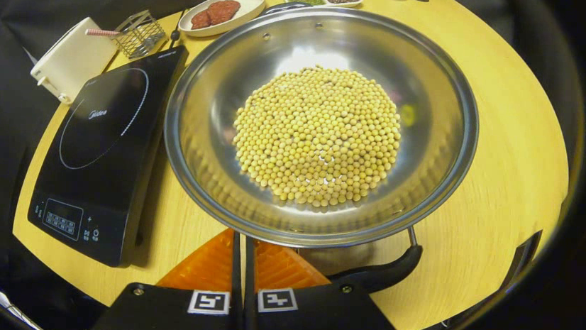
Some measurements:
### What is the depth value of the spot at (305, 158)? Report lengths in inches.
7.5

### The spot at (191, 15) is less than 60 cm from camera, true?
yes

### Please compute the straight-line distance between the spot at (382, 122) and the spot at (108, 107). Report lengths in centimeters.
34.4

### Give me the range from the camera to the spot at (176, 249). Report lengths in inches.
7.6

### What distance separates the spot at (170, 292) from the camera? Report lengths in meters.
0.064

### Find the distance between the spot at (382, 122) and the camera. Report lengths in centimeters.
19.4

